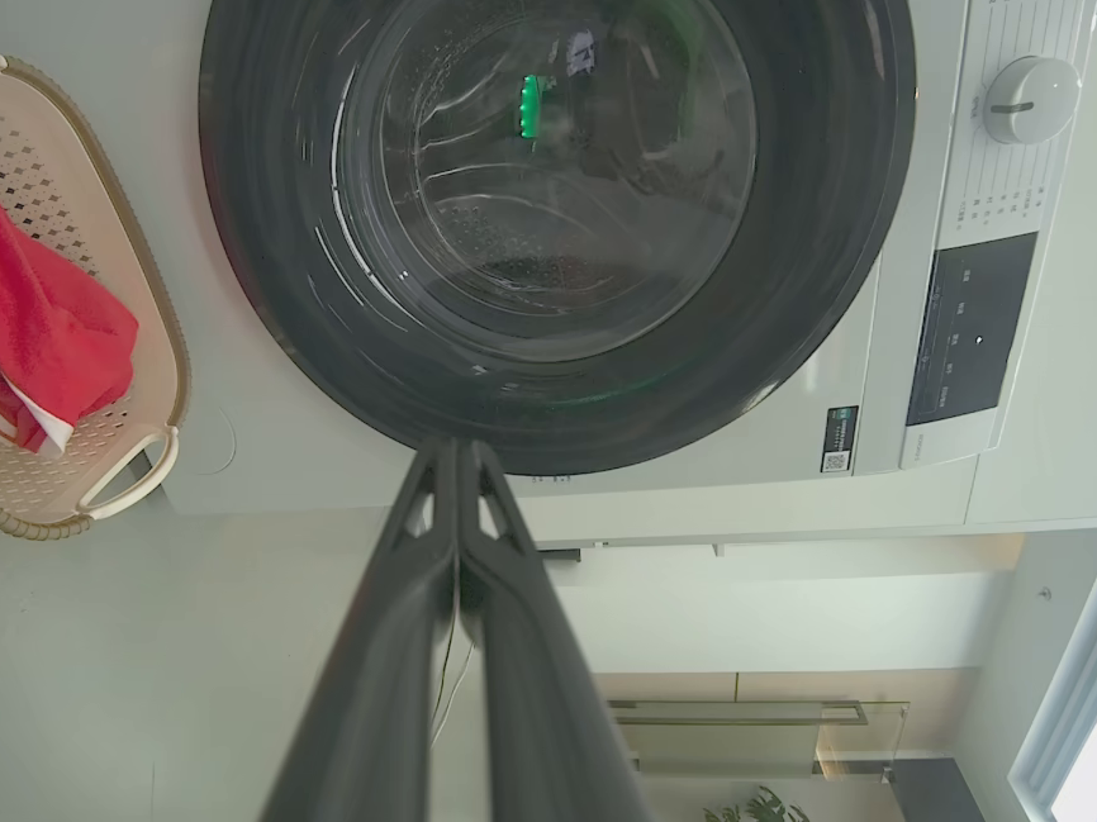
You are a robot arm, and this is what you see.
check: width of the dial < 70 millimeters? Yes or no?
=> Yes.
how far the dark panel from the dial
In mm, please. No need to be exact. Digits only.
=> 163
How far away from the viewer does the dark panel sit? In mm, please. No need to be exact. Digits only.
=> 467
